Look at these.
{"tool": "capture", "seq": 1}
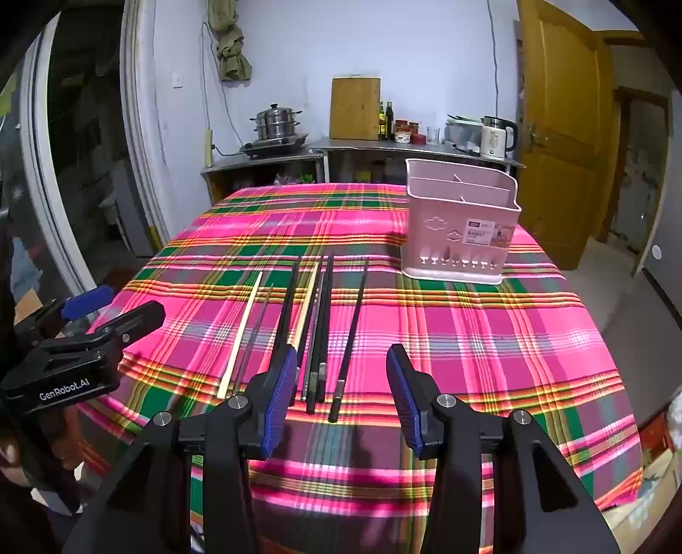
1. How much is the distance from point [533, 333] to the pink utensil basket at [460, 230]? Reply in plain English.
Around 15.4 centimetres, point to point.
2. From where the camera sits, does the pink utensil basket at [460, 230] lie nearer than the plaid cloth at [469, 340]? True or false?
False.
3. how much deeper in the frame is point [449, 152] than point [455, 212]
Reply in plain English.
That's about 89.8 centimetres.
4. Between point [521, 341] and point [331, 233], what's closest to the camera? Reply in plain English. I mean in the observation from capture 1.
point [521, 341]
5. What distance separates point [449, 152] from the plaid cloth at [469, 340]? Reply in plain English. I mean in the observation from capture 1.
Around 128.0 centimetres, point to point.
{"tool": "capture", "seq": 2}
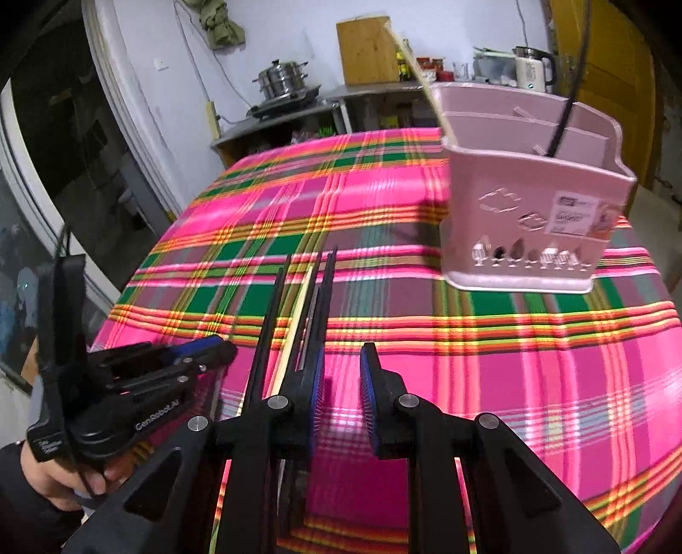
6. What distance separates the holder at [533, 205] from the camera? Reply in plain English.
12.4 centimetres.
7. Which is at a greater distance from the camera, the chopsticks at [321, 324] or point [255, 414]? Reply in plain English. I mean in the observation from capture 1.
The chopsticks at [321, 324] is deeper.
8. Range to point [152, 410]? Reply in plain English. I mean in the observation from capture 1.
Approximately 19.1 centimetres.
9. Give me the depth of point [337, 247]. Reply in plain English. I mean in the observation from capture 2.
The camera is 25.8 centimetres from point [337, 247].
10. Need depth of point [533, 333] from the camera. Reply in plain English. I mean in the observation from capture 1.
Its depth is about 24.4 centimetres.
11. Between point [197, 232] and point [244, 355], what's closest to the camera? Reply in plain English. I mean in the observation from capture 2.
Point [244, 355] is the nearer one.
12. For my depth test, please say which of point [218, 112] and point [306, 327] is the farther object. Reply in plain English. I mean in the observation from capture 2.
That's point [218, 112].
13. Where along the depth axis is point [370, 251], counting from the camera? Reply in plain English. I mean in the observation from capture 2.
Looks like 24.2 centimetres.
